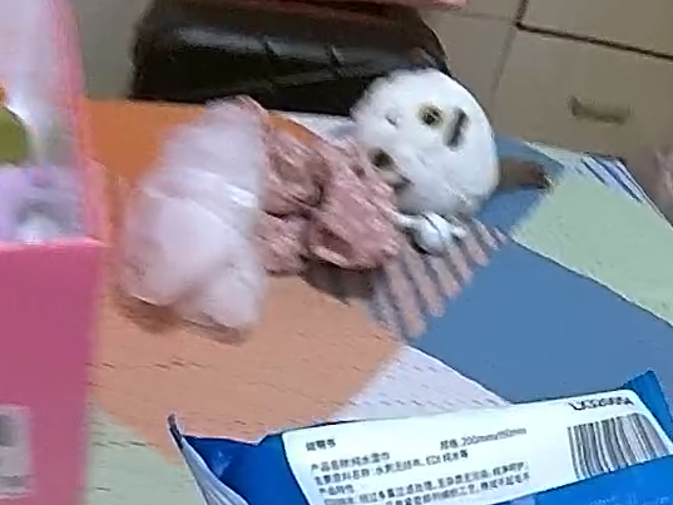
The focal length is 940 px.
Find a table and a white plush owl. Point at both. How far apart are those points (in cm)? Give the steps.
Table: at (575, 257), depth: about 49.2 cm
White plush owl: at (431, 138), depth: about 43.6 cm
Gap in the image plane: about 9.3 cm
Depth gap = 49.2 - 43.6 = 5.6 cm
Total distance = sqrt(gap in the image plane^2 + depth gap^2) = sqrt(9.3^2 + 5.6^2) = 10.9 cm
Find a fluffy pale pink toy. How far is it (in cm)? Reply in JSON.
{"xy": [199, 219], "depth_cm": 34.7}
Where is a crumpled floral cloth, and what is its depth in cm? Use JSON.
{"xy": [325, 201], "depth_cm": 40.5}
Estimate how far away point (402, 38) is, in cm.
101.3
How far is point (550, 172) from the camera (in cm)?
56.7
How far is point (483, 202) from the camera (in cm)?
51.1
